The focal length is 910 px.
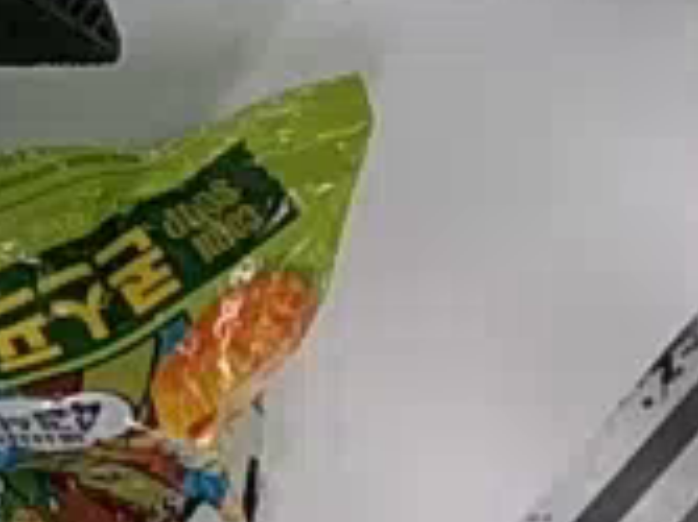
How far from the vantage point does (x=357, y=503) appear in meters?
0.513

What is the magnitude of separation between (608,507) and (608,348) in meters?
2.502

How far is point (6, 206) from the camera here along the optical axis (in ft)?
0.778

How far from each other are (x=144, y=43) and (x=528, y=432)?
1.256 feet

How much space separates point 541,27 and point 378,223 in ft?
0.357

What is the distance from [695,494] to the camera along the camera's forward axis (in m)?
3.308

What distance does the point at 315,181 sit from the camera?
287 mm

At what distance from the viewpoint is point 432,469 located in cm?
53.9

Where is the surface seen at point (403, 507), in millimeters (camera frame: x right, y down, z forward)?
(34, 150, 546)

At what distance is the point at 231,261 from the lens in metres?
0.266

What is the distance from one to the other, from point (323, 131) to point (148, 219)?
67 millimetres

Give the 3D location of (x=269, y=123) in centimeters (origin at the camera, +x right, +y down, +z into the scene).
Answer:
(-2.3, -4.1, 28.1)

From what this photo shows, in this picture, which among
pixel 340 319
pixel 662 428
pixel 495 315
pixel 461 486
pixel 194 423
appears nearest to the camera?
pixel 194 423

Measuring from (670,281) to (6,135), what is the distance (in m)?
0.427

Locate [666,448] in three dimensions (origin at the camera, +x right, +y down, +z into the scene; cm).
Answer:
(103.8, 61.5, 285.0)

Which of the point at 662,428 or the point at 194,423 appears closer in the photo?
the point at 194,423

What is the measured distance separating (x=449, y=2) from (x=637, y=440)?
2563 millimetres

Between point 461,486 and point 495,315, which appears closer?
point 495,315

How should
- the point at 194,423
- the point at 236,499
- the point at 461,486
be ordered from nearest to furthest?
the point at 194,423, the point at 236,499, the point at 461,486

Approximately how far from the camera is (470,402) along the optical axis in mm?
520

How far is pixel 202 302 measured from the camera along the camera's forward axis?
0.858 feet

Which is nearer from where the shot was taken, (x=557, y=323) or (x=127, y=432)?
(x=127, y=432)

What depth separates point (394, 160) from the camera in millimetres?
382
